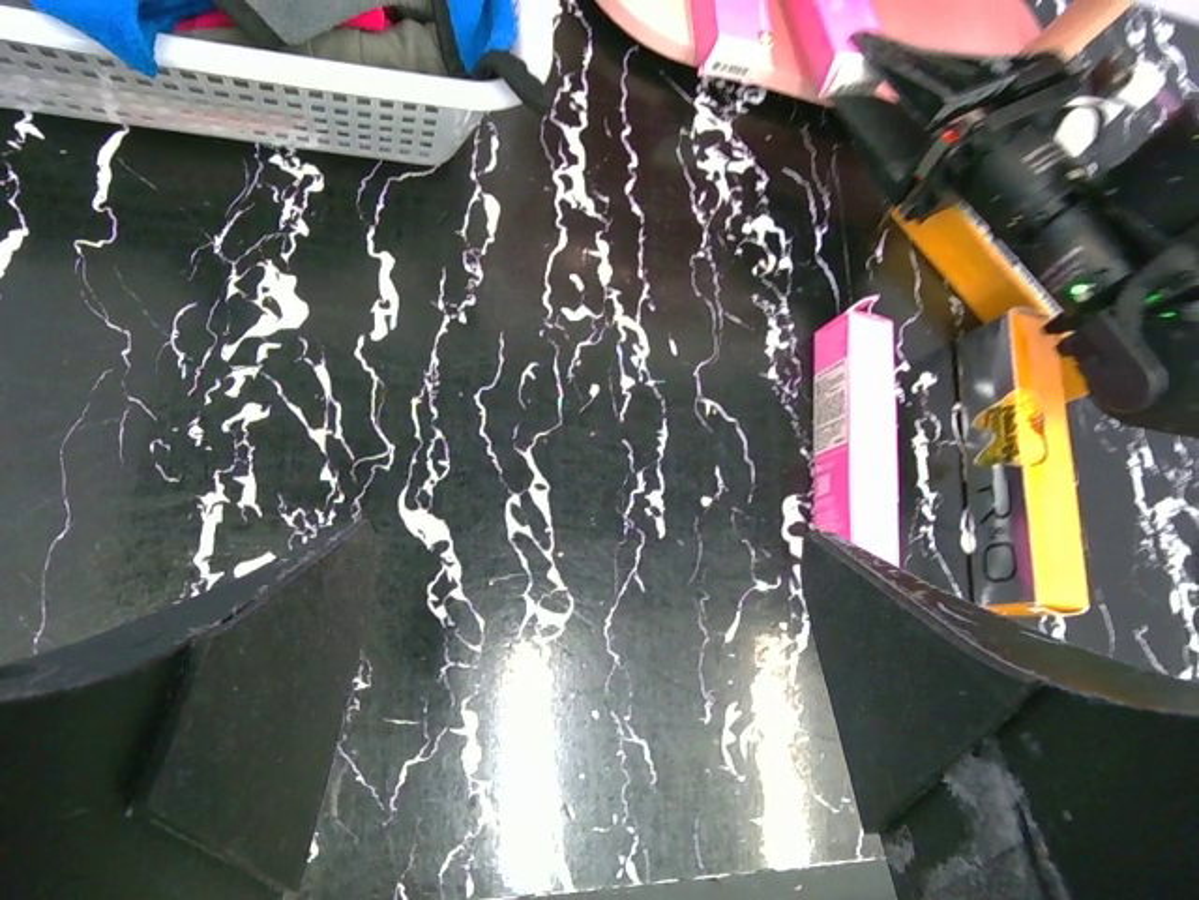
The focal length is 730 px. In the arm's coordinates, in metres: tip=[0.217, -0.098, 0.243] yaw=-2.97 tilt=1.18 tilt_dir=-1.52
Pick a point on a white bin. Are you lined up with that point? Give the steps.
White bin: at (214, 89)
Where the gripper would land if lowered vertically: (458, 624)
Error right in the picture: about -0.135 m
Error up in the picture: about 0.229 m
Picture right, in the arm's axes = (cos(yaw), sin(yaw)) = (cos(-2.97), sin(-2.97)) = (-0.985, -0.171)
Picture up, in the arm's axes = (-sin(yaw), cos(yaw)) = (0.171, -0.985)
Move = error right * picture right + error up * picture up = -0.135 * (-0.985, -0.171) + 0.229 * (0.171, -0.985) = (0.172, -0.202) m
Target = tip + move = (0.217, -0.098) + (0.172, -0.202) = (0.389, -0.300) m
Length of the move = sqrt(0.172^2 + (-0.202)^2) = 0.265 m
Lined up (within 0.02 m)? 0.265 >= 0.02, so no
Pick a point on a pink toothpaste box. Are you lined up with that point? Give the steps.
Pink toothpaste box: at (855, 445)
Where the gripper would land if lowered vertically: (458, 624)
Error right in the picture: about 0.212 m
Error up in the picture: about 0.104 m
Picture right, in the arm's axes = (cos(yaw), sin(yaw)) = (cos(-2.97), sin(-2.97)) = (-0.985, -0.171)
Picture up, in the arm's axes = (-sin(yaw), cos(yaw)) = (0.171, -0.985)
Move = error right * picture right + error up * picture up = 0.212 * (-0.985, -0.171) + 0.104 * (0.171, -0.985) = (-0.191, -0.139) m
Target = tip + move = (0.217, -0.098) + (-0.191, -0.139) = (0.026, -0.237) m
Length of the move = sqrt((-0.191)^2 + (-0.139)^2) = 0.236 m
Lined up (within 0.02 m)? 0.236 >= 0.02, so no
